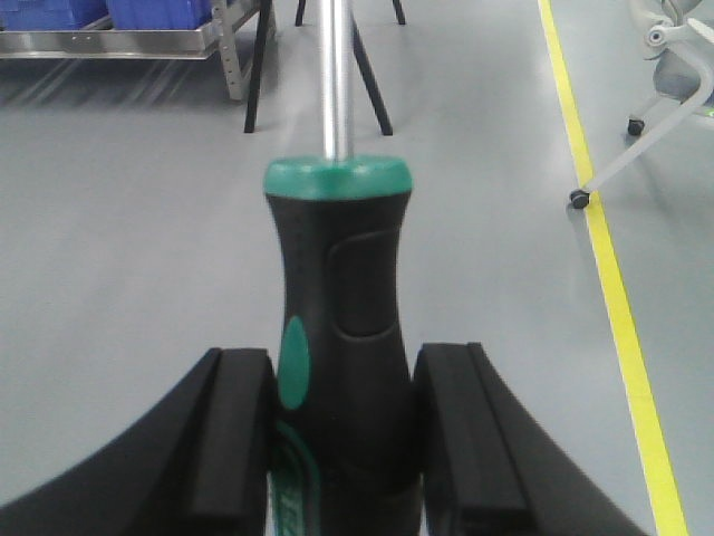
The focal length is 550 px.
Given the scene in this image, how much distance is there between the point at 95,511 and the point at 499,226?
5.413ft

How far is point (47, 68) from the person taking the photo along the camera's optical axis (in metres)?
2.644

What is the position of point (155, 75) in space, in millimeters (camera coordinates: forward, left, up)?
(2528, 862, 771)

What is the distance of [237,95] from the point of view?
2.244 m

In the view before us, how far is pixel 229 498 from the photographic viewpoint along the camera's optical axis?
0.264 feet

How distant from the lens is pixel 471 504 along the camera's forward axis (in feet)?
0.248

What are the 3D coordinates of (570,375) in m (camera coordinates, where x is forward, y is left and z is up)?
(1.268, -0.517, -0.301)

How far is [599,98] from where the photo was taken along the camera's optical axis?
2.146m

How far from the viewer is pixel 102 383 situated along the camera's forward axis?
1.325m

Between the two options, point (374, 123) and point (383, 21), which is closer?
point (374, 123)

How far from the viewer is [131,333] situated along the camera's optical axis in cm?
143.1

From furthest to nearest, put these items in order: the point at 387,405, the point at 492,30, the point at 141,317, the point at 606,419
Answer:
the point at 492,30 > the point at 141,317 > the point at 606,419 > the point at 387,405

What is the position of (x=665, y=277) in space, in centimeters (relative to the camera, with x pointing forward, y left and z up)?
(146.9, -84.8, -8.8)

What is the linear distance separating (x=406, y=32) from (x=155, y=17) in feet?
4.029

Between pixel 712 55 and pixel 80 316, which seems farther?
pixel 80 316

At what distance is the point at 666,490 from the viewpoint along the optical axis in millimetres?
1076

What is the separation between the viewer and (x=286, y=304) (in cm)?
10.8

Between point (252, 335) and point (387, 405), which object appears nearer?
point (387, 405)

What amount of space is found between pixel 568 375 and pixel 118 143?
5.756ft

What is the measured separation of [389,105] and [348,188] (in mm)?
2168

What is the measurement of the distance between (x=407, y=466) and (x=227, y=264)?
1.531m

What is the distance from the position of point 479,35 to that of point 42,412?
7.640 feet

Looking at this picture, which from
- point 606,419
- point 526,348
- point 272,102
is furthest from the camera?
point 272,102
